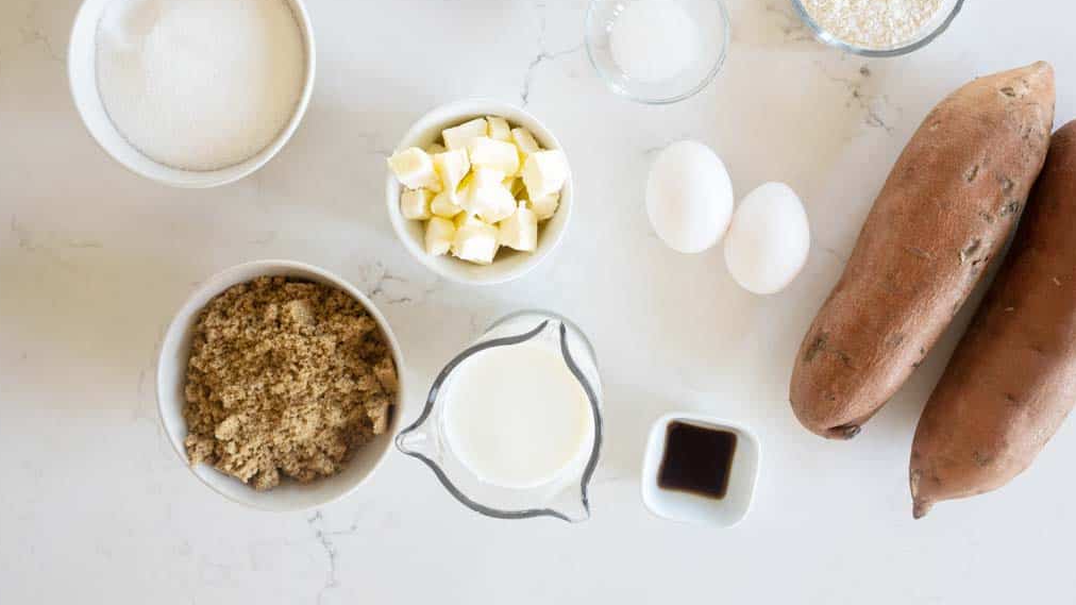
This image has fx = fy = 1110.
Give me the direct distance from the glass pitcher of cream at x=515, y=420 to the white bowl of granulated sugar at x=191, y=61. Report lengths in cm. About 23.5 cm.
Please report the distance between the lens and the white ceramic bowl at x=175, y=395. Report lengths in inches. It's about 21.1 in away.
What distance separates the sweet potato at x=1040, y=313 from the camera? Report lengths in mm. Roughly 538 mm.
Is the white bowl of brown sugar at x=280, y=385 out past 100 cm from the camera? No
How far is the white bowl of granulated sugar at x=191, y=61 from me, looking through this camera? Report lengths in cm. It's 53.4 cm away.
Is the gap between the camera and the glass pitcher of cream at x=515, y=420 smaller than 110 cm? Yes
